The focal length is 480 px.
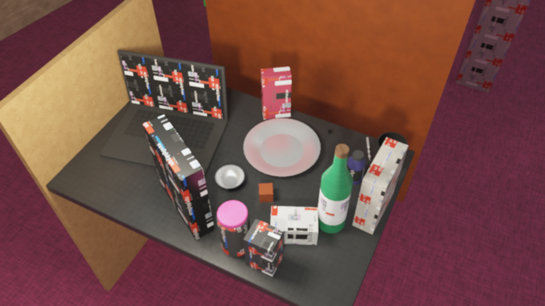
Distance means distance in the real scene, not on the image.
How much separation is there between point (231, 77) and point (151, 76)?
675mm

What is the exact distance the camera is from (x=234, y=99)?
1.604 meters

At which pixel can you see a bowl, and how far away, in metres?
[229,176], 1.391 metres

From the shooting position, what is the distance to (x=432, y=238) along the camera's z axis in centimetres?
205.8

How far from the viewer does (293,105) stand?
80.88 inches

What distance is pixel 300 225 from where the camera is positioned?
3.979 feet

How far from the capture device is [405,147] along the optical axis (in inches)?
46.91

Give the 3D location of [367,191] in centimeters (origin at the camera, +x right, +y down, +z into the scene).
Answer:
(22.7, 9.3, 115.4)

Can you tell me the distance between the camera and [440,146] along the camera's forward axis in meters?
2.393

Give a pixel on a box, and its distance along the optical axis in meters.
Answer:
(296,224), 1.215 meters

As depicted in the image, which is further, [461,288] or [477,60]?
[477,60]

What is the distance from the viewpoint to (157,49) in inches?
65.07

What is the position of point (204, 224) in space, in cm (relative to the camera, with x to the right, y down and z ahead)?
(-17.6, 18.5, 123.5)

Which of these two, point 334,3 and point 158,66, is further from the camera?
point 334,3

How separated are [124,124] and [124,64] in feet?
0.622

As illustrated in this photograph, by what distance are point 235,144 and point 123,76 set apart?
409mm

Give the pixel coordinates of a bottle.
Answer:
(335, 192)

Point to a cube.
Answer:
(266, 192)

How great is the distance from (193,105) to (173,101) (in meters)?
0.069

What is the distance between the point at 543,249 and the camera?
2.019m

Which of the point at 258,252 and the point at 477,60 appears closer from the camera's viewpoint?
the point at 258,252
